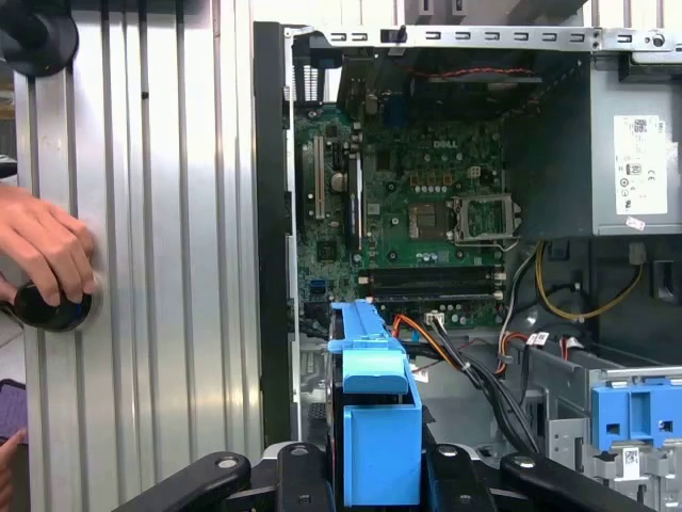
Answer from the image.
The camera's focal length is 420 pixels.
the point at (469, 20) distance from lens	18.8 inches
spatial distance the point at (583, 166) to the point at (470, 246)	6.0 inches
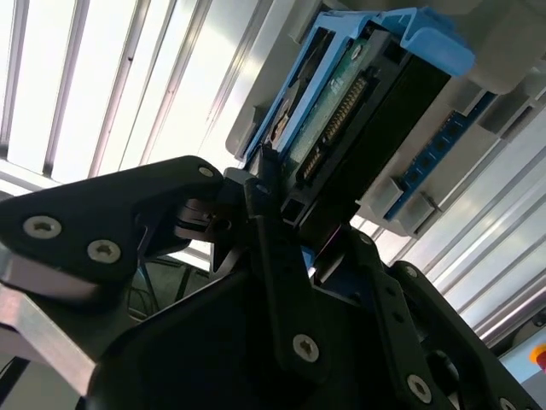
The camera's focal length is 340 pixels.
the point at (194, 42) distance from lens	10.4 inches
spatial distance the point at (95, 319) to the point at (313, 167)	3.0 inches
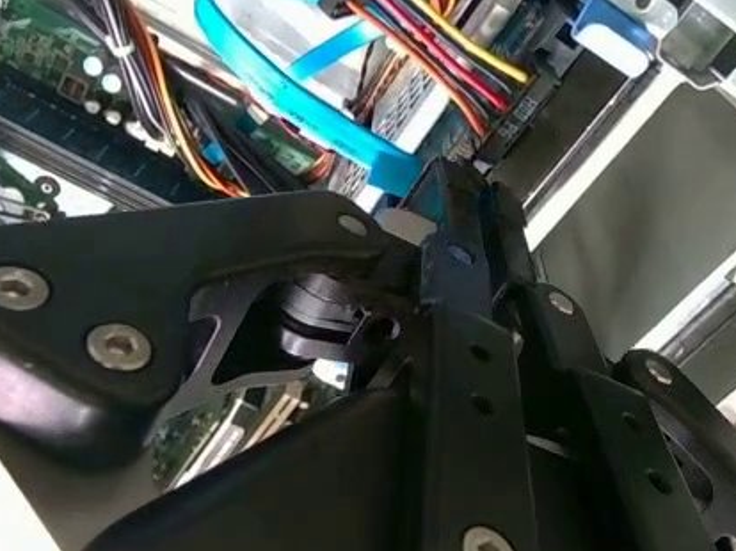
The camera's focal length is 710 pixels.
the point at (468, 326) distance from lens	3.7 inches
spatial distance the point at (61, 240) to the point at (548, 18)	4.6 inches
